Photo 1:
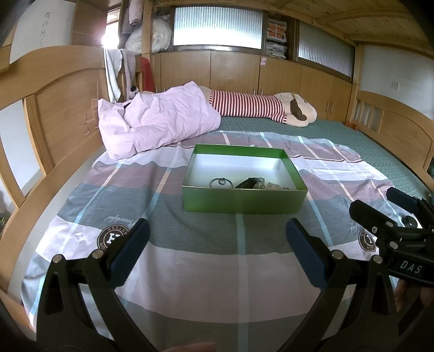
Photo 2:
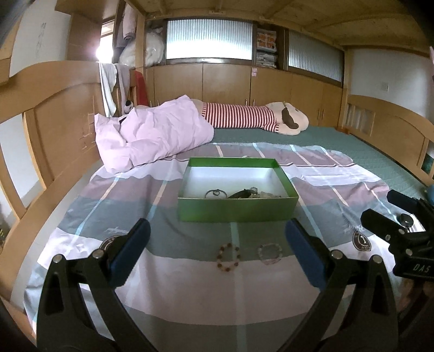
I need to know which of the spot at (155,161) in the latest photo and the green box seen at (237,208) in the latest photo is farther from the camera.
The spot at (155,161) in the latest photo sits farther back.

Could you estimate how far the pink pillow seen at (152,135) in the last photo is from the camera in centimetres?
Depth: 63.3 cm.

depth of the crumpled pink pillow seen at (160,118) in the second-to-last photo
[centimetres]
Roughly 61.2 cm from the viewpoint.

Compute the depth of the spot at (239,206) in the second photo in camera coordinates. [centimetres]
Its depth is about 35.4 cm.

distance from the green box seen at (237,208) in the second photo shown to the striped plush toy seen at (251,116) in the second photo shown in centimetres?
roughly 88.3 cm

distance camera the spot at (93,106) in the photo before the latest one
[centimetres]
It's roughly 49.1 cm from the lens.

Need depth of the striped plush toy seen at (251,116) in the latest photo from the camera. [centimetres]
Roughly 108.4 cm from the viewpoint.

